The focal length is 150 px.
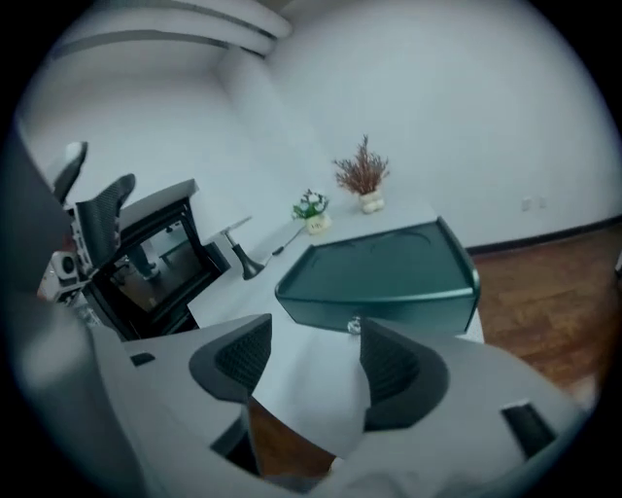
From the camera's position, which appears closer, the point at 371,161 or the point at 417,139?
the point at 371,161

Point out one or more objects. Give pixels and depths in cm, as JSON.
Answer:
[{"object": "box", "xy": [389, 272], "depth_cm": 15.0}]

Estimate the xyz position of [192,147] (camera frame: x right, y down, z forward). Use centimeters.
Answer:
(-79.2, -65.5, 69.0)

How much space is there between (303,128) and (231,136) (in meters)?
0.578

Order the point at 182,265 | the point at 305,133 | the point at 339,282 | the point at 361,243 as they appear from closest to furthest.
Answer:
the point at 339,282, the point at 361,243, the point at 305,133, the point at 182,265

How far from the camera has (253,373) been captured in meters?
0.066

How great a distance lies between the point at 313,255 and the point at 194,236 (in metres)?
1.162

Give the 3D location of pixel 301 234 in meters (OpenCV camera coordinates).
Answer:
(-0.056, -0.059, 0.730)

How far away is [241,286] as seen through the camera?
0.496m

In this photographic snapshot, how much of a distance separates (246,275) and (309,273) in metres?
0.394

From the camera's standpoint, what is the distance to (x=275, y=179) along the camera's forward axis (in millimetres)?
1152

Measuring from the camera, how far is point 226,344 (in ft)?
0.169

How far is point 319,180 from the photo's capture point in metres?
1.058

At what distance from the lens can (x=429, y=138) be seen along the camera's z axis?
0.654 m

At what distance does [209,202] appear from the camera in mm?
407

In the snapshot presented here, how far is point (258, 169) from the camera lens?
107.1 centimetres

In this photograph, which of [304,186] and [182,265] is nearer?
[304,186]

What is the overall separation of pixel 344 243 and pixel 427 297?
16.9 cm
